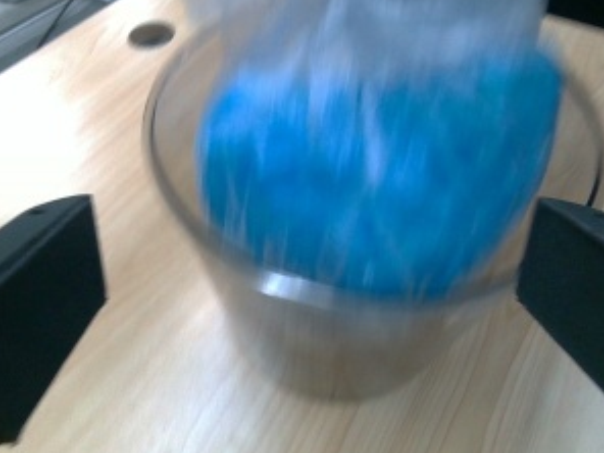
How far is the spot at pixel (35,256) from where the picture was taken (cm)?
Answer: The spot at pixel (35,256) sits about 6.7 centimeters away.
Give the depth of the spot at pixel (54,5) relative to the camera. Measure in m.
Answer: Somewhere near 1.671 meters.
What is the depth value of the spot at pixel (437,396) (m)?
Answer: It's about 0.260 meters away.
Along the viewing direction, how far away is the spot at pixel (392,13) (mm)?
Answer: Around 150 millimeters.
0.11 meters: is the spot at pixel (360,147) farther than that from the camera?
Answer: Yes.
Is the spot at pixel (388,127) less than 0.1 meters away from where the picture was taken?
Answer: No.
